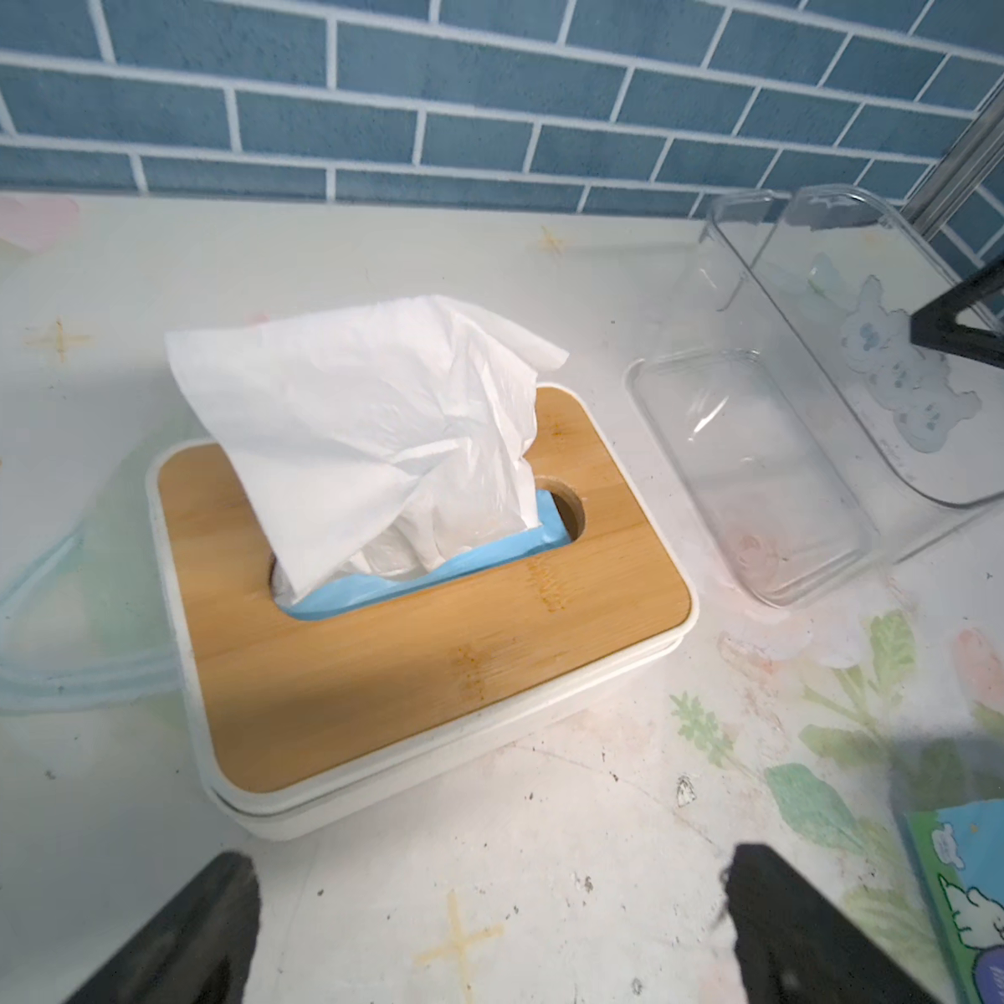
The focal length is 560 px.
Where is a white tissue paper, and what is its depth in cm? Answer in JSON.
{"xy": [363, 409], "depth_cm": 13.6}
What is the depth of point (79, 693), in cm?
21.2
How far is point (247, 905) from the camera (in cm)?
8.8
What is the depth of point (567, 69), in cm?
39.5
